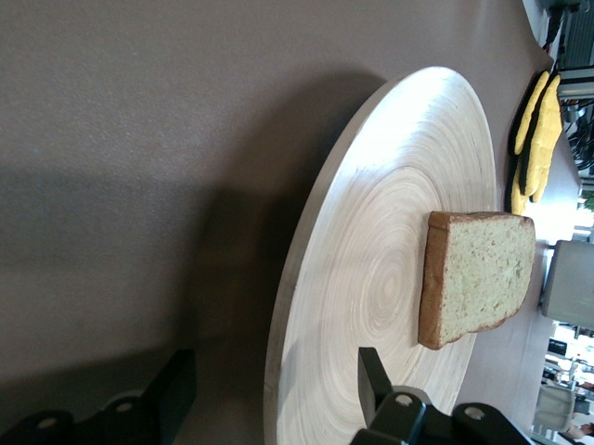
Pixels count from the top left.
(1) Find out if the point at (365, 112) is farther than 30 cm from the camera
Solution: No
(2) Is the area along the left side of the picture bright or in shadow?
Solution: Much of it is dim, with dark shadows falling across the surface.
(3) Determine whether the bread seen at (479, 273) is located at a distance greater than 70 cm from the camera.
Solution: No
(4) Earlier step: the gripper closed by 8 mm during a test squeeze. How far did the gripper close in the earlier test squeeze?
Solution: 8 mm
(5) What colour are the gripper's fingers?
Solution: The gripper's fingers are black.
(6) Which is the far one, the plate seen at (371, 232) or the point at (54, 224)?
Solution: The plate seen at (371, 232)
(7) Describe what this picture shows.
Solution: A sideways view from a gripper shows a slice of bread on a round wooden plate on a brownish-grey table, with a yellow and black item beyond it and a room in the background.
